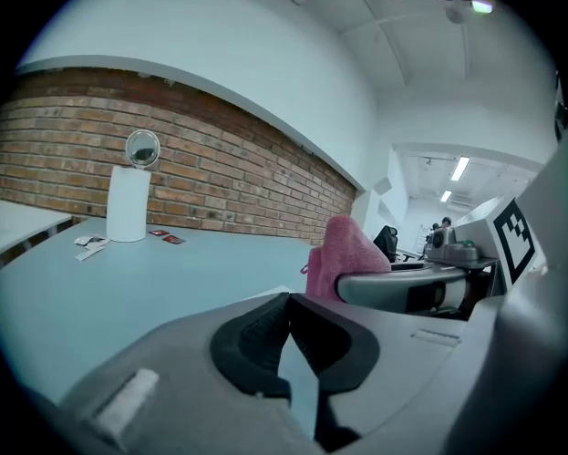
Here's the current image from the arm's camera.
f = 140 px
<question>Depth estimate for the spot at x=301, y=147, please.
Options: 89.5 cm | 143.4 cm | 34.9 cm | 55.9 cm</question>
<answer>89.5 cm</answer>
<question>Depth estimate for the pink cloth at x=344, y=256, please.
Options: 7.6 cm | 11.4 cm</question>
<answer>11.4 cm</answer>
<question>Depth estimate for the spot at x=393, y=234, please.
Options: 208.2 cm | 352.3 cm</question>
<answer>208.2 cm</answer>
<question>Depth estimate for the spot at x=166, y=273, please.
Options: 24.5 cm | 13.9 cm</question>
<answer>24.5 cm</answer>
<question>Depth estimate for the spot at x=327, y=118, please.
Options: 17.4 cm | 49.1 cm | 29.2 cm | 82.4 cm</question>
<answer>82.4 cm</answer>
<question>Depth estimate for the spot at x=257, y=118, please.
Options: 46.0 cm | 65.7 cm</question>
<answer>65.7 cm</answer>
